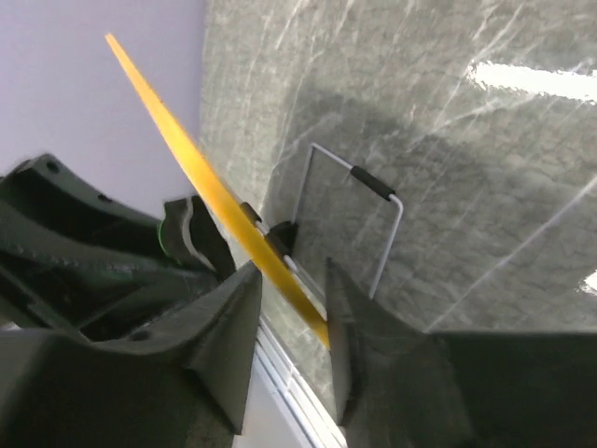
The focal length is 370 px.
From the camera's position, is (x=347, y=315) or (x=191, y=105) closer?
(x=347, y=315)

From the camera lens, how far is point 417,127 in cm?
28.2

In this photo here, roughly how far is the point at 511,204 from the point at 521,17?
11.0 centimetres

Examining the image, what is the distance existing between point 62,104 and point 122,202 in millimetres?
214

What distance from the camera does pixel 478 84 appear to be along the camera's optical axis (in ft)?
0.779

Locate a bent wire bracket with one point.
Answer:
(373, 183)

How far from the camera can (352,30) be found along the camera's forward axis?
1.099 feet

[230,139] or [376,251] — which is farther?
[230,139]

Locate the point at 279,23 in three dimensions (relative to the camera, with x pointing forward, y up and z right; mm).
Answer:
(443, 241, -32)

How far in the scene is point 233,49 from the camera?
0.568 metres

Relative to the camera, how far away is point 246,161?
560mm

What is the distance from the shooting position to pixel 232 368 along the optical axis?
0.307ft

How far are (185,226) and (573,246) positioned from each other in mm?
212

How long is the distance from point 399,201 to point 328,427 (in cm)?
28.6

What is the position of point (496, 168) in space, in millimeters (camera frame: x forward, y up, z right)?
(232, 34, 122)

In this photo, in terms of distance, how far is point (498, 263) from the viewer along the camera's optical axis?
9.30 inches

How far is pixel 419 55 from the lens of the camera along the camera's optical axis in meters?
0.274

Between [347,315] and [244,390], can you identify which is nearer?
[347,315]
